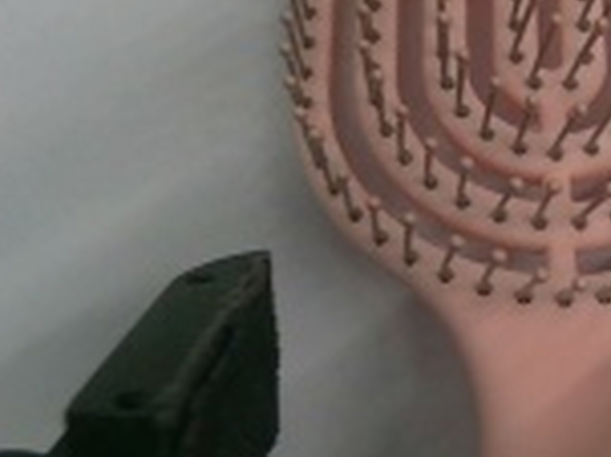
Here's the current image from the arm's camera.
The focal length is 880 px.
Hey, which is nearer the camera, pixel column 584, row 167 or pixel column 159, row 26?

Pixel column 584, row 167 is the nearer one.

Camera distance of the hairbrush @ column 564, row 139 in cm? No need to be exact.

Depth: 11 centimetres.

Tell me which of pixel column 204, row 175 and pixel column 491, row 450 sits nearer to the lens.

Should be pixel column 491, row 450.

If I'm looking through this camera, how far away is pixel column 600, row 179 in cm? No need to be exact.

11 centimetres, roughly.

From this vantage point, how far off is pixel column 163, row 10 in cm? No need to be exact.

15 centimetres.

